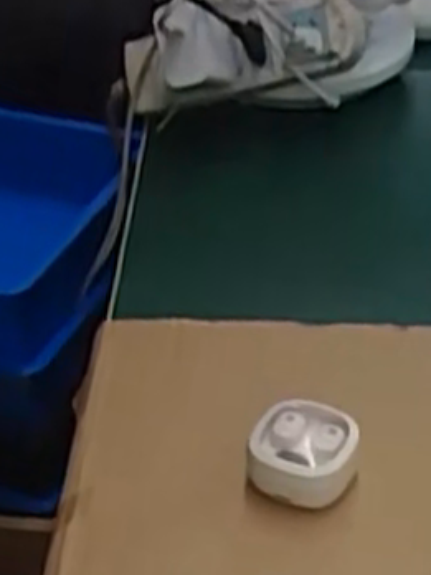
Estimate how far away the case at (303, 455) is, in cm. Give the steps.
Endpoints: (246, 452), (359, 452)
Physical span ≈ 5.4 cm
Span in pixels = 359 - 246 = 113 px
Focal length ≈ 1180 px
Distance = focal length * physical span / span in pixels = 1180 * 5.4 / 113 = 56.4 cm
